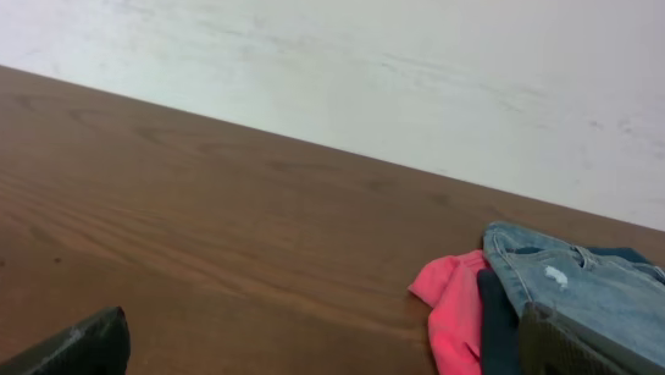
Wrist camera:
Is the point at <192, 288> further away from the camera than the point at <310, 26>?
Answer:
no
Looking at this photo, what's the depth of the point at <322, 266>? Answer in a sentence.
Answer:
From the lens, the point at <322, 266> is about 38.0 cm away.
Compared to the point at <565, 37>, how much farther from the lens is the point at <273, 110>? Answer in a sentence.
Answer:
Subtracting the depth of the point at <565, 37> from that of the point at <273, 110> gives 9.8 cm.
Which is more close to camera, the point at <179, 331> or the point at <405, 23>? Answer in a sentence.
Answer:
Between the point at <405, 23> and the point at <179, 331>, the nearer to the camera turns out to be the point at <179, 331>.
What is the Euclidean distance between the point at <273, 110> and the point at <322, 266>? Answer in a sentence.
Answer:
Going straight from the point at <273, 110> to the point at <322, 266> covers 32.0 cm.
